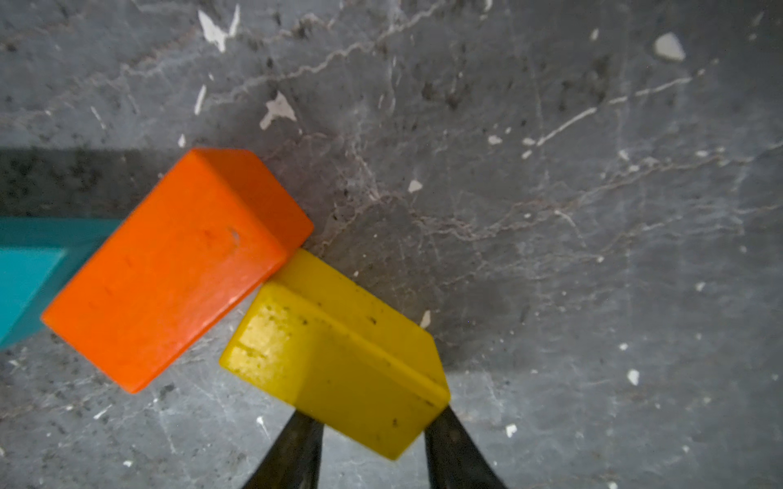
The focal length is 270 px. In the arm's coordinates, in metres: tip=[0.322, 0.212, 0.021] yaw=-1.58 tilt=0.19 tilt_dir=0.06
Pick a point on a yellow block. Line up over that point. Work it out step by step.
Yellow block: pixel (335, 359)
Where the gripper would land: (380, 401)
Gap right in the image: about -0.011 m
Gap up in the image: about 0.028 m
Image right, in the arm's axes = (cos(yaw), sin(yaw)) = (cos(-1.58), sin(-1.58)) = (-0.009, -1.000)
Image up, in the arm's axes = (-sin(yaw), cos(yaw)) = (1.000, -0.009)
Move = gap right * image right + gap up * image up = -0.011 * (-0.009, -1.000) + 0.028 * (1.000, -0.009) = (0.028, 0.011) m
Target = tip + move = (0.322, 0.212) + (0.028, 0.011) = (0.350, 0.223) m
Length of the move = sqrt(0.028^2 + 0.011^2) = 0.030 m
Lined up before the move (within 0.02 m)? 0.030 >= 0.02, so no
